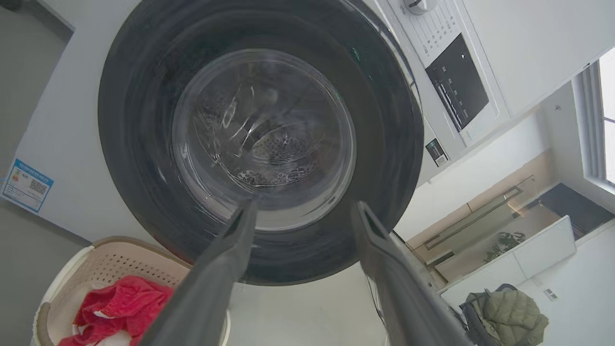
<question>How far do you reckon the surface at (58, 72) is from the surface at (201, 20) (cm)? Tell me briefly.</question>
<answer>20.6 cm or so.</answer>
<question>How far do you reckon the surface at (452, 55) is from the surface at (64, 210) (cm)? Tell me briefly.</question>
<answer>67.7 cm or so.</answer>
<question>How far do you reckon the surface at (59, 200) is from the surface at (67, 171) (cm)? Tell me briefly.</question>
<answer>6.4 cm or so.</answer>
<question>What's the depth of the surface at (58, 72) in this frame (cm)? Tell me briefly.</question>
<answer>The surface at (58, 72) sits about 28.8 cm away.</answer>
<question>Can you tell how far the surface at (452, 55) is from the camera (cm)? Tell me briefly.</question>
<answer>Roughly 33.7 cm from the viewpoint.</answer>
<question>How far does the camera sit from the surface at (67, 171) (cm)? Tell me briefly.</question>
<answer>Roughly 35.5 cm.</answer>
